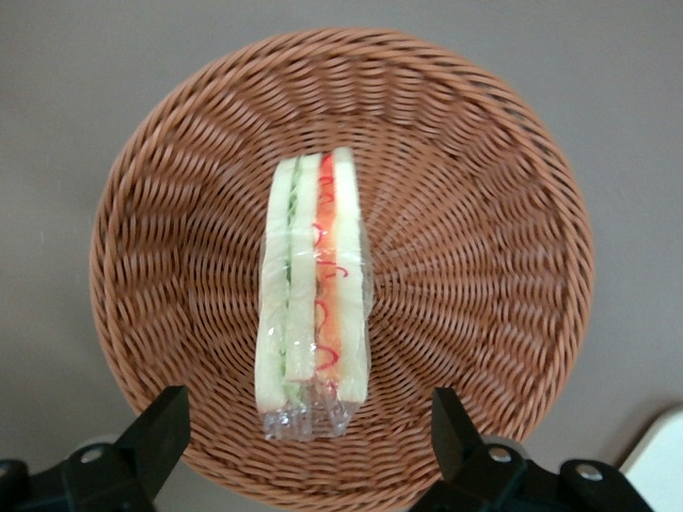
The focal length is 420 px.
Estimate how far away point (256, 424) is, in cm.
29.3
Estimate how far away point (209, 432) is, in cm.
27.4
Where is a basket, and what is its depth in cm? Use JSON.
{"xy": [480, 212], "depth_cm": 27.5}
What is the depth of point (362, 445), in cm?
29.3
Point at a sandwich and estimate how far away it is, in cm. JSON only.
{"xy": [314, 287], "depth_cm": 19.7}
